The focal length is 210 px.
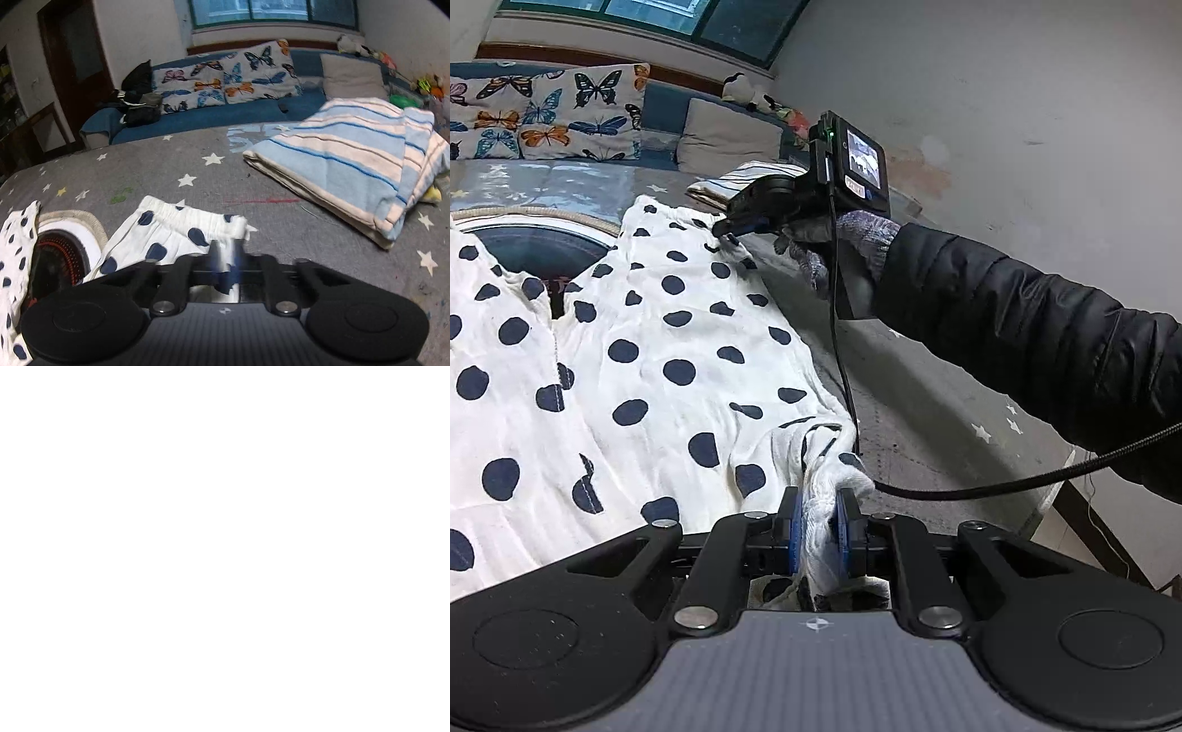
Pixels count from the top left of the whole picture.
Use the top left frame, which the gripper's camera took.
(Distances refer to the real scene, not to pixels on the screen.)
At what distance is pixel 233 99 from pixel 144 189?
138.9cm

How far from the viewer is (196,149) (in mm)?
316

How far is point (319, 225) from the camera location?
181mm

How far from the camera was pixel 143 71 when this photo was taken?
1466 mm

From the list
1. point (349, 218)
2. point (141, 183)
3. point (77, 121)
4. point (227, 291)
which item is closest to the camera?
point (227, 291)

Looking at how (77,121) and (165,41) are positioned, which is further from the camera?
(77,121)

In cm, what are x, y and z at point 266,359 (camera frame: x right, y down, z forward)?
(1.1, 4.2, 4.1)

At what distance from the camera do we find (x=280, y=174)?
227mm

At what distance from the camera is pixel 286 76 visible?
4.602ft

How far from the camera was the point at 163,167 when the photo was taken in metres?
0.293

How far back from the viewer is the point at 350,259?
149mm

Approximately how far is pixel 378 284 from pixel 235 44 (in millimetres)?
2292

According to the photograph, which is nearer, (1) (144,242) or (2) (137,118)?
(1) (144,242)

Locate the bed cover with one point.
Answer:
(169, 168)

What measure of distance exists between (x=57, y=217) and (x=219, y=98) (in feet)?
4.661

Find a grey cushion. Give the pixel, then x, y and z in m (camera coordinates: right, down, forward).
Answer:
(351, 76), at (1.066, -1.000, 1.292)

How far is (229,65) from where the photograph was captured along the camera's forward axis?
55.74 inches

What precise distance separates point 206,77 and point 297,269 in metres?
1.698

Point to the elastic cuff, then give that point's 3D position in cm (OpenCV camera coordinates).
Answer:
(175,228), at (-4.7, 3.1, 19.0)

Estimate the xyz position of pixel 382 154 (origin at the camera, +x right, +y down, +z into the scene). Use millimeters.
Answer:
(155, -40, 158)
